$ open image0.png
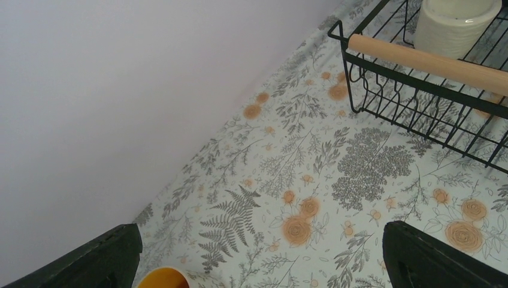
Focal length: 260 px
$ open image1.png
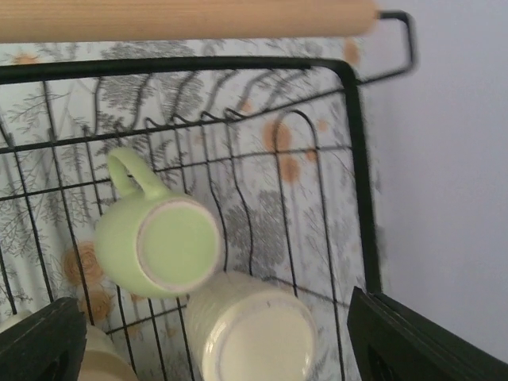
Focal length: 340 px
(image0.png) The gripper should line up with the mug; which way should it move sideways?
Left.
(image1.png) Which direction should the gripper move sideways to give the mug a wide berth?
Right.
